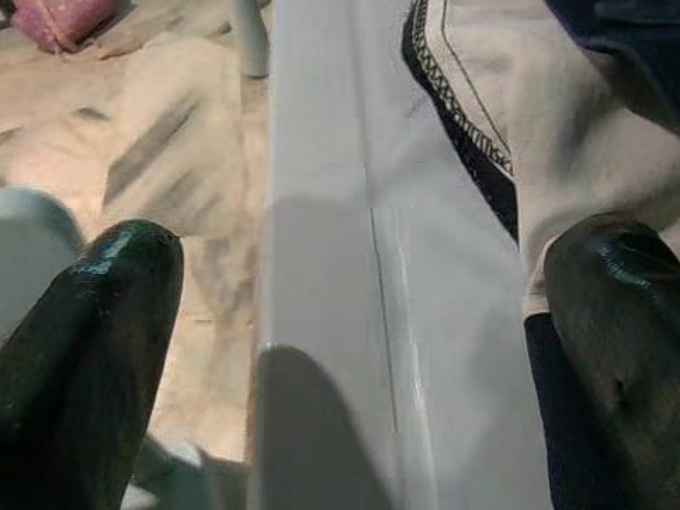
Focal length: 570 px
Question: Judge whether point (430, 203) lies more than 0.08 m away from the camera.
Answer: yes

Question: what is distance between point (669, 485) and point (44, 224)
Answer: 0.346 m

Question: need distance point (351, 432) to point (430, 203)
Answer: 0.054 m

Question: How far is point (367, 269) from where the picture was taken?
Answer: 0.129 m

Question: What is the depth value of point (351, 432)?
Answer: 0.118 m

Question: How do point (44, 224) and point (669, 485) compare, which is closer to the camera?
Answer: point (669, 485)

